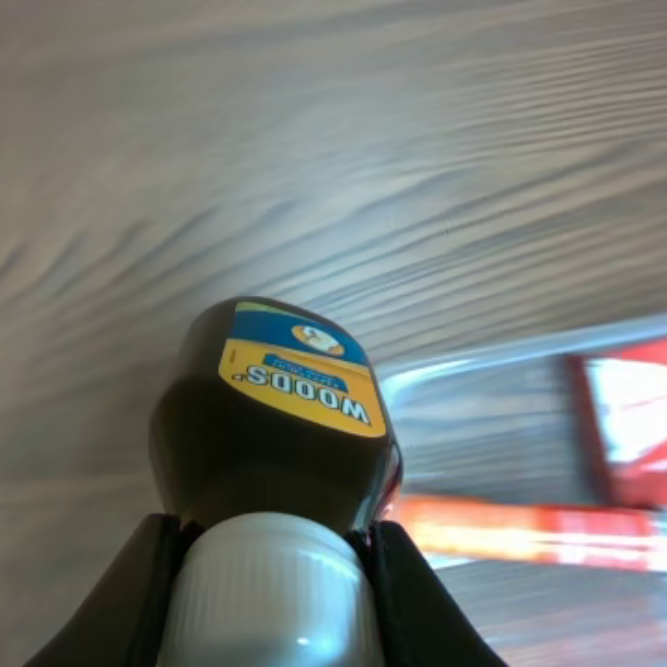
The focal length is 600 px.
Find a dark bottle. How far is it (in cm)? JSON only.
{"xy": [273, 436], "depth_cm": 10.7}
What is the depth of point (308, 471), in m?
0.101
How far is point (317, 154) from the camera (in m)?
0.312
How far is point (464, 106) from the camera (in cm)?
31.5
